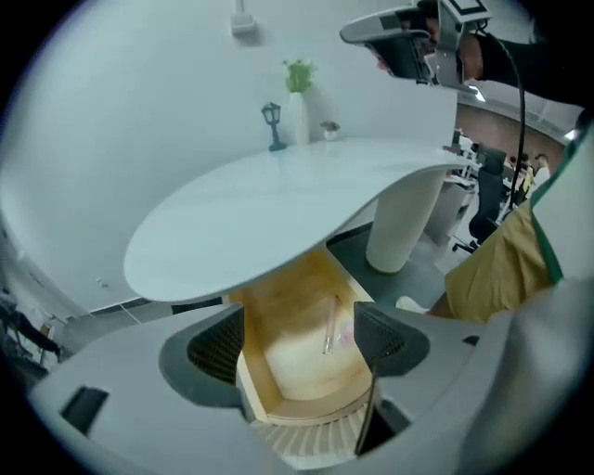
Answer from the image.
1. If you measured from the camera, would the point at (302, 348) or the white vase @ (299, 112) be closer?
The point at (302, 348) sits closer.
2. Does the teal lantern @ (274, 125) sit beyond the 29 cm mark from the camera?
Yep.
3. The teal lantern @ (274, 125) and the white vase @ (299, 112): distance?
Around 11.1 cm, point to point.
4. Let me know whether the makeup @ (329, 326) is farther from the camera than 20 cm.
Yep.
